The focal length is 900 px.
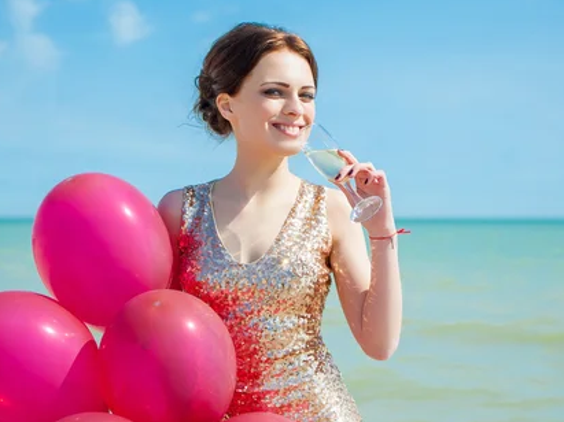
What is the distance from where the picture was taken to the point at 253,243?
2972 mm

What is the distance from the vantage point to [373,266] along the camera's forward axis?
9.25ft

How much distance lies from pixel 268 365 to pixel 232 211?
0.54m

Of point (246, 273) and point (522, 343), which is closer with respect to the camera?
point (246, 273)

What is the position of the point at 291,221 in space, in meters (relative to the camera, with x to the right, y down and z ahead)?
(0.03, 0.03, 2.99)

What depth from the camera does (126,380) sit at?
7.53 ft

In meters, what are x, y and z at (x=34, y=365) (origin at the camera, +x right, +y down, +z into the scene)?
(-0.65, 0.41, 2.38)

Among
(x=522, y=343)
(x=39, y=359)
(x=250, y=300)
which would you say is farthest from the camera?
(x=522, y=343)

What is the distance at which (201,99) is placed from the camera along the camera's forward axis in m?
3.24

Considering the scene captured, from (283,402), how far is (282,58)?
1.10m

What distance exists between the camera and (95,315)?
262cm

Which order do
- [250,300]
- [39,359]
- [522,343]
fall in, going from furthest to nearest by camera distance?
1. [522,343]
2. [250,300]
3. [39,359]

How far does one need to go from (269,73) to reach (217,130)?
437 mm

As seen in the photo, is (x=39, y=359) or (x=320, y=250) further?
(x=320, y=250)

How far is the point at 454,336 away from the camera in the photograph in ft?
34.2

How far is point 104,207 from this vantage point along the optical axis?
258 centimetres

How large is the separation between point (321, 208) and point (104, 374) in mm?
994

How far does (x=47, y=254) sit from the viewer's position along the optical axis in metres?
2.62

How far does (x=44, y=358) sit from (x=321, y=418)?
911mm

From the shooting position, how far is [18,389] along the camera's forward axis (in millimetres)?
2376

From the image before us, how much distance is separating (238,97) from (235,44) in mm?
176

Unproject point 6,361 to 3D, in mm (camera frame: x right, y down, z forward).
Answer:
(-730, 398, 2380)

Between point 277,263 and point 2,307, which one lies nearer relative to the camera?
point 2,307
